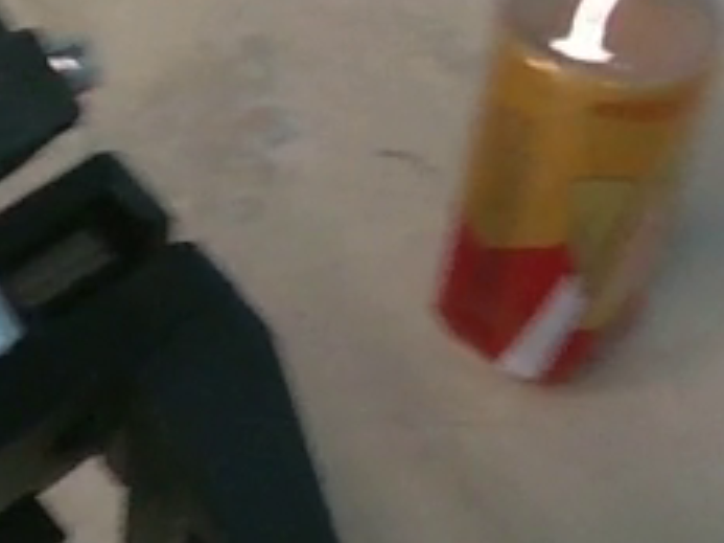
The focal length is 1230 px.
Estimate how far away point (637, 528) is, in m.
0.404
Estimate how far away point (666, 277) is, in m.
0.471
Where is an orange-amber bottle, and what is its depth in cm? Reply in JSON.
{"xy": [606, 64], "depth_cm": 33.6}
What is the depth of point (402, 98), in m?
0.536
